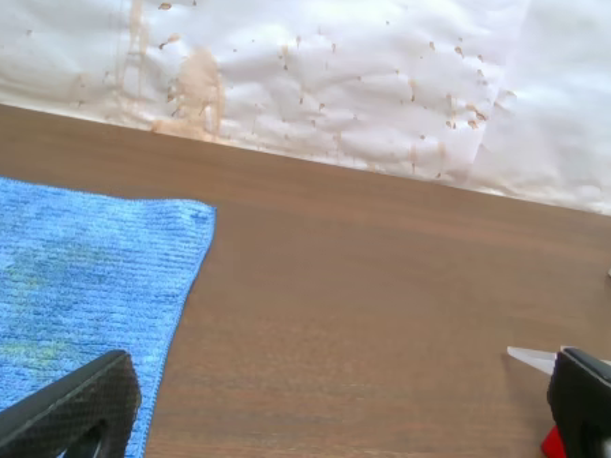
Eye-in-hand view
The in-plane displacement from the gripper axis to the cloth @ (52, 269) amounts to 22.4 cm left and 11.1 cm down.
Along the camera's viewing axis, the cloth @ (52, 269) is 33.1 cm out.
